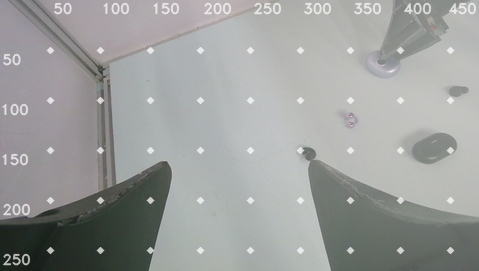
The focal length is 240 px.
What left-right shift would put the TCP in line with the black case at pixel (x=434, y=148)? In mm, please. right: 305
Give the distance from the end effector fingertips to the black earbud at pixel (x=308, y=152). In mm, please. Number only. 300
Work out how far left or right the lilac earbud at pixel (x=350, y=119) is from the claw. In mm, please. right: 203
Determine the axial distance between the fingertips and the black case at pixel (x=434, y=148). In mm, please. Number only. 147
